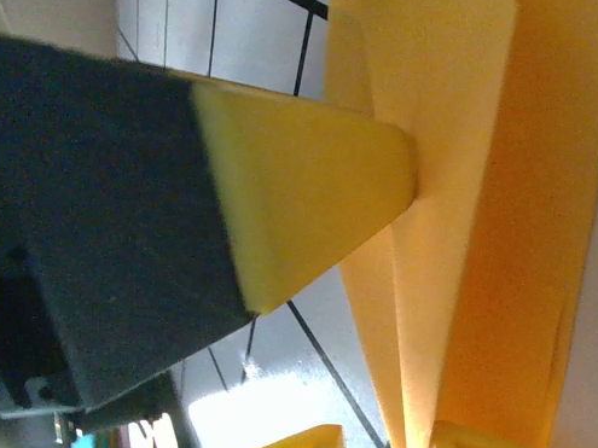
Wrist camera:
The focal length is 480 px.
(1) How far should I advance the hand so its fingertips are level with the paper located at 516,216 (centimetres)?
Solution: 1.7 centimetres
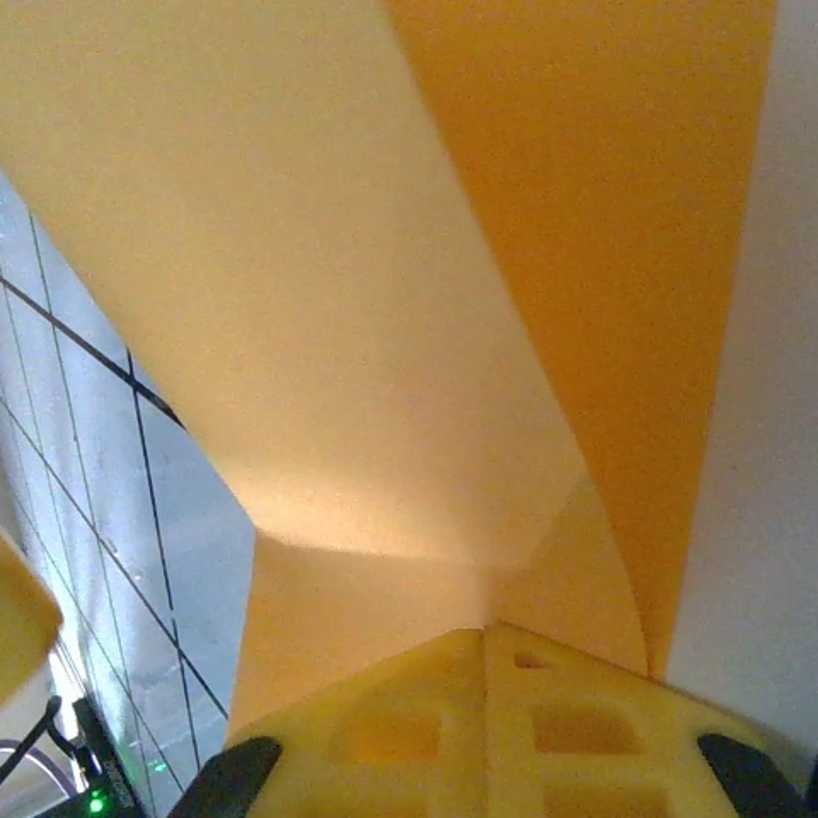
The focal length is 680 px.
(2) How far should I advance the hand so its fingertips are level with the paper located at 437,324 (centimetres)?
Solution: 0.7 centimetres
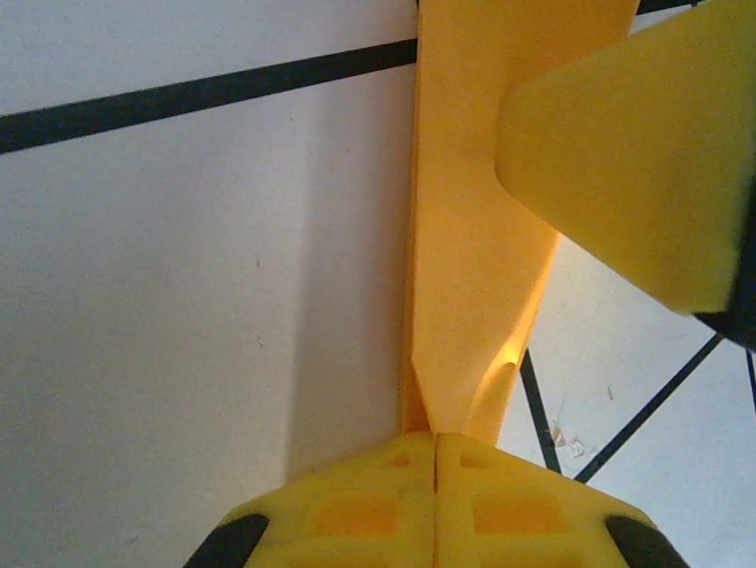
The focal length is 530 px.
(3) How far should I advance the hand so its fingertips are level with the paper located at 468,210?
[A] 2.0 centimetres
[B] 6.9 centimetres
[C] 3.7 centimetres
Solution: A
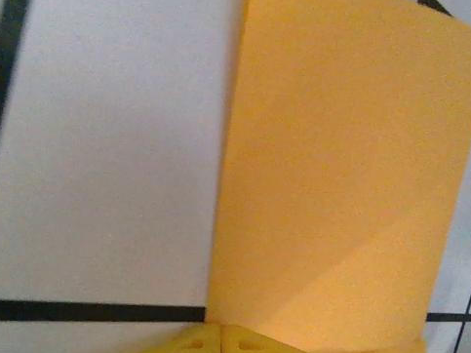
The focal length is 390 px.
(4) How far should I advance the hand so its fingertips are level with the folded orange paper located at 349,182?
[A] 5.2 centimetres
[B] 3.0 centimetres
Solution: B
